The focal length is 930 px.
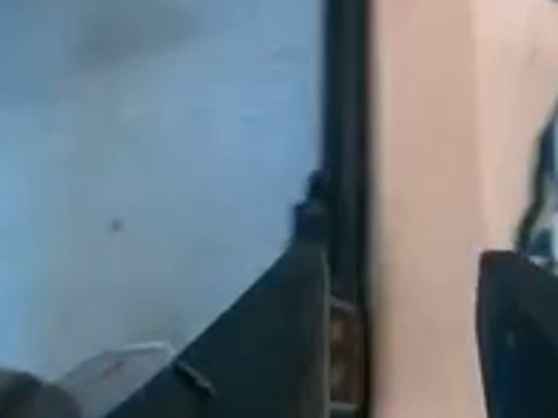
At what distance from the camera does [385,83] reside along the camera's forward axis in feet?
1.44

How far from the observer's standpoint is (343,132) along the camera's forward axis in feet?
1.44

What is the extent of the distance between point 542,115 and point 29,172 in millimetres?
1275

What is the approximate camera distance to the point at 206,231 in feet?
4.62

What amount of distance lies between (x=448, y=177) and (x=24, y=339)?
47.12 inches

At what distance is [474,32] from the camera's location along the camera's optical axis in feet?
1.40

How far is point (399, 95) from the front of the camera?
0.43 m

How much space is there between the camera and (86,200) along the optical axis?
4.940 feet

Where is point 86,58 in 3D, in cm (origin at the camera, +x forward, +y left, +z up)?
(157.3, 32.4, 25.9)

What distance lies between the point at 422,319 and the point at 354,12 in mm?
155

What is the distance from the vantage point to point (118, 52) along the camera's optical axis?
1553 millimetres

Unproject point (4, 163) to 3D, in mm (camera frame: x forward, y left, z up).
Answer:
(1590, 463, 80)

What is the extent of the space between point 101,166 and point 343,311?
3.836 ft

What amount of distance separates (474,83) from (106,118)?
1.17 metres

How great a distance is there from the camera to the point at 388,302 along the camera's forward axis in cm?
41.3

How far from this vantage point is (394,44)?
44.3 cm

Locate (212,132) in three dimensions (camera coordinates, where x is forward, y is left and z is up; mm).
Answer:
(1446, 102, 122)

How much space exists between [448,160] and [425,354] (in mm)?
87
